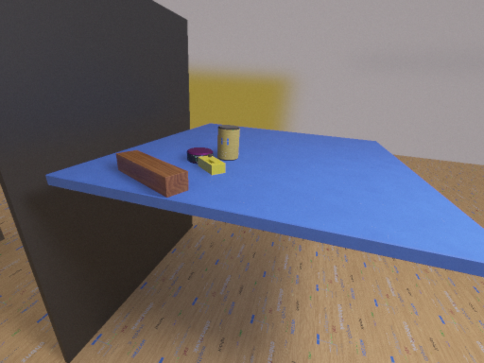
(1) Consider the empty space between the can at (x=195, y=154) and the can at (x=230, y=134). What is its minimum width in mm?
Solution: 21 mm
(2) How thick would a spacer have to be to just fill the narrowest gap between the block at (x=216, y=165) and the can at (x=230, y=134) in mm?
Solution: 55 mm
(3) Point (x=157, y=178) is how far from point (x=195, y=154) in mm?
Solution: 227 mm
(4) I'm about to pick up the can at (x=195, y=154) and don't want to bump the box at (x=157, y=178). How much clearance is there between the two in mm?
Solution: 133 mm
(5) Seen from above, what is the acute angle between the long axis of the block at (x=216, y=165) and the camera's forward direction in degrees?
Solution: 36 deg
